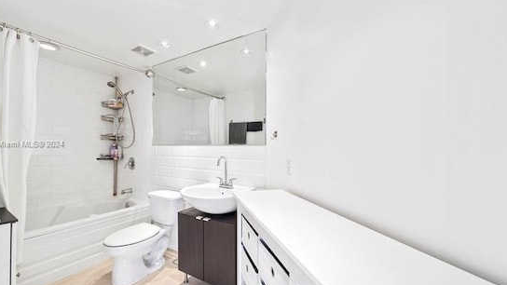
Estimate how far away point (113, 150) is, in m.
2.943
